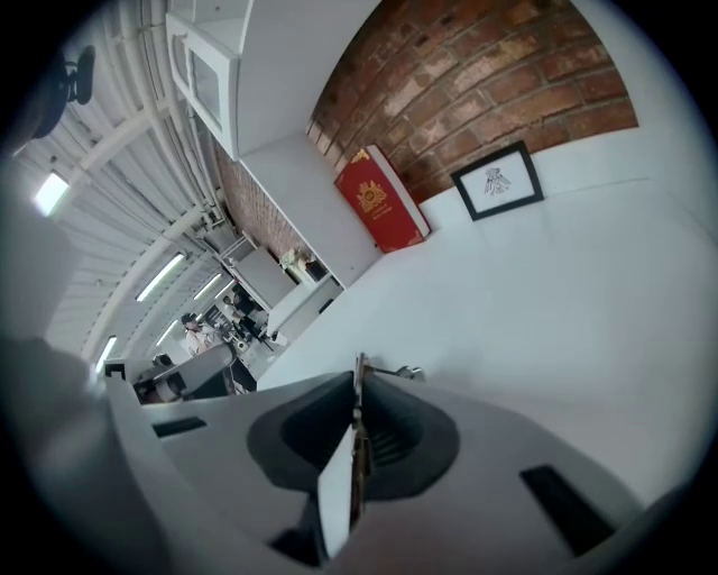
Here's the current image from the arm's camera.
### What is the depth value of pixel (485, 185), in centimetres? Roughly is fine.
25 centimetres

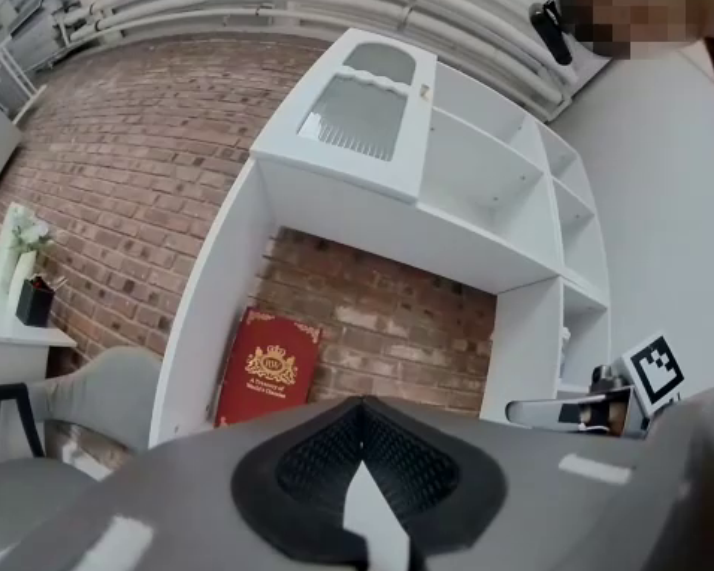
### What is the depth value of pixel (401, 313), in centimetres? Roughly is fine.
66 centimetres

